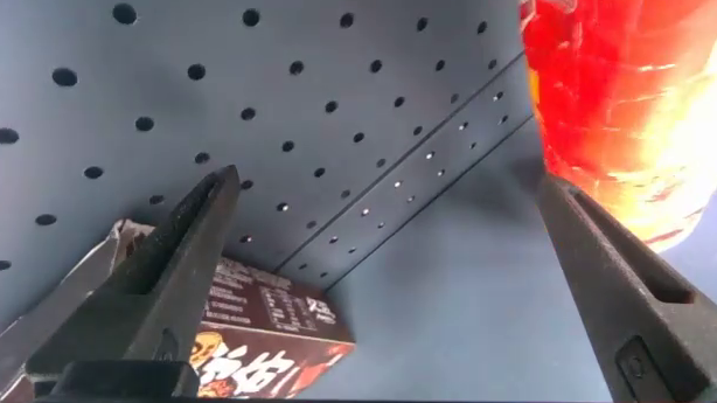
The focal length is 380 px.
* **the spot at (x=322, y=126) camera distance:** 16.8 cm
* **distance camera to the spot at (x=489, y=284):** 21.3 cm
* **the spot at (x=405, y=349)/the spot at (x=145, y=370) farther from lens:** The spot at (x=405, y=349)
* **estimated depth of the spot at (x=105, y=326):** 6.9 cm
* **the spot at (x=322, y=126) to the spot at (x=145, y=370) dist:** 12.4 cm
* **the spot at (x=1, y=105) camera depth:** 10.3 cm
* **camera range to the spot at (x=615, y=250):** 9.0 cm
